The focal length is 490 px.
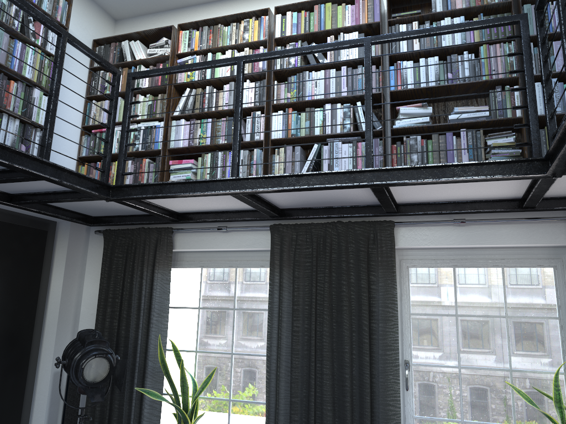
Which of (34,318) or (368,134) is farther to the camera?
(34,318)

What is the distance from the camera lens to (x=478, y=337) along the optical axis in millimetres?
3344

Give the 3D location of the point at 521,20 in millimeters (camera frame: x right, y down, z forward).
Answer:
(1300, -937, 2669)

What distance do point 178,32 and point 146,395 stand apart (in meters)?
2.95

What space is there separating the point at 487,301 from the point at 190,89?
2.81 meters

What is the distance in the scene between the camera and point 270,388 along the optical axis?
11.4ft

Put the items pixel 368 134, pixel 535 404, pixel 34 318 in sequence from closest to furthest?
pixel 368 134 < pixel 535 404 < pixel 34 318

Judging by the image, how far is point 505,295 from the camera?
333cm

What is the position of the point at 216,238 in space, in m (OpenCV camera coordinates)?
(-0.54, 0.38, 4.00)

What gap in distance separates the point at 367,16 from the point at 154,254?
2.53 meters

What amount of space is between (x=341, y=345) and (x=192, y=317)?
1354 mm

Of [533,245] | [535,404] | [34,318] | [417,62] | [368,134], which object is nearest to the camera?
[368,134]

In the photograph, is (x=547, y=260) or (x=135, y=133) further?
(x=135, y=133)

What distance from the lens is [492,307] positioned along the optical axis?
336cm

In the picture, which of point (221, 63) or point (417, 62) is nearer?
point (221, 63)

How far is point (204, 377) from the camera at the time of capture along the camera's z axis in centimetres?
390

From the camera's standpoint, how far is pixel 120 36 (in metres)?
4.49

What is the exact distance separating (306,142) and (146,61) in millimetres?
1694

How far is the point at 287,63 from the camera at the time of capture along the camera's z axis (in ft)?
12.6

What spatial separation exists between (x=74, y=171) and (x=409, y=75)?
2.34m

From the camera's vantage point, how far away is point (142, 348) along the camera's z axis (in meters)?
3.82

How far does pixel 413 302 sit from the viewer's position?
3531 millimetres

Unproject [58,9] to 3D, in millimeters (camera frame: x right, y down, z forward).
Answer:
(-1749, -1427, 3821)
